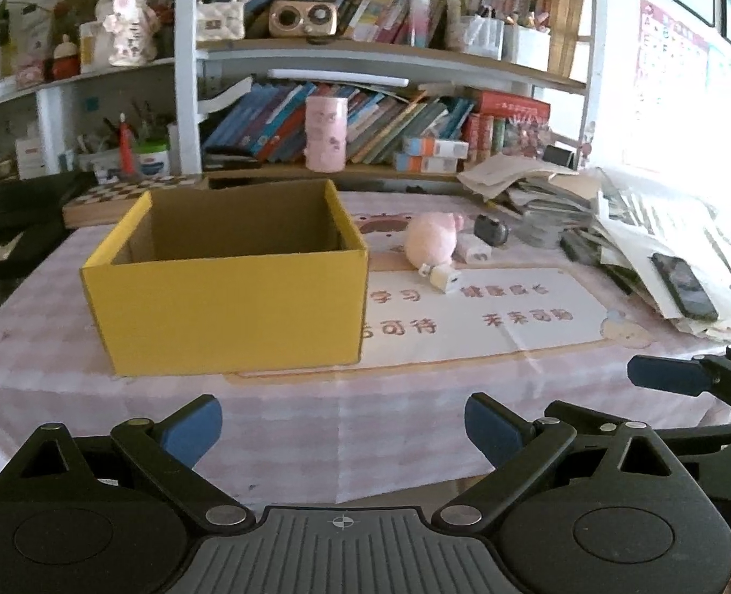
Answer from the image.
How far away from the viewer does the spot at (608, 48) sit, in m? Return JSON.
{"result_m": 0.993}

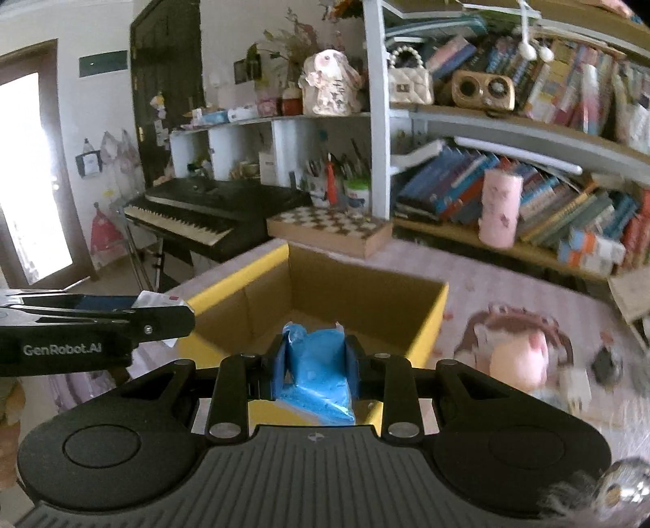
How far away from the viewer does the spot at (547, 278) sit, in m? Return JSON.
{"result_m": 0.560}

